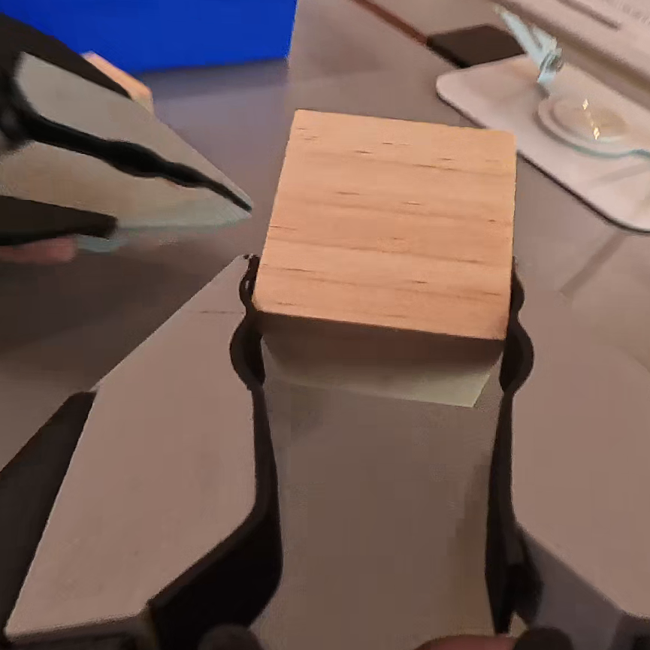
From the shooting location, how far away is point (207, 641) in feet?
0.201

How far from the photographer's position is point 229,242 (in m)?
0.346

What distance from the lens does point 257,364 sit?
11.2 cm

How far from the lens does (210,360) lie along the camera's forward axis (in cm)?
10.1

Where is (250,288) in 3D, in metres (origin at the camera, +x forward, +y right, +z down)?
(0.125, -0.014, -0.008)

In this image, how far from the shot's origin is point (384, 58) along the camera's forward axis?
0.526 metres

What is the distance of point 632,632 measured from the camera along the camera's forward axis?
0.194ft

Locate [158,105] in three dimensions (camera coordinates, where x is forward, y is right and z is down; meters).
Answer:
(0.432, -0.111, -0.153)

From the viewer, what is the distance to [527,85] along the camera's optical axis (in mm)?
514

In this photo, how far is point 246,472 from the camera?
0.080m

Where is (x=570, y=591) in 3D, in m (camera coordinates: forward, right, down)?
(0.064, 0.027, 0.029)

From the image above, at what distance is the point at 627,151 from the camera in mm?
450
